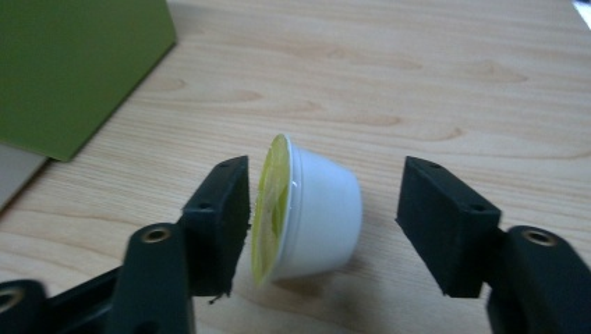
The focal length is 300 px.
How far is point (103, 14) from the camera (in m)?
0.155
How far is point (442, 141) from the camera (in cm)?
16.3
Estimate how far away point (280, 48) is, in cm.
22.0
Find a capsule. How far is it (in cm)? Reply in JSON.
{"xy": [311, 212], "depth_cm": 9.4}
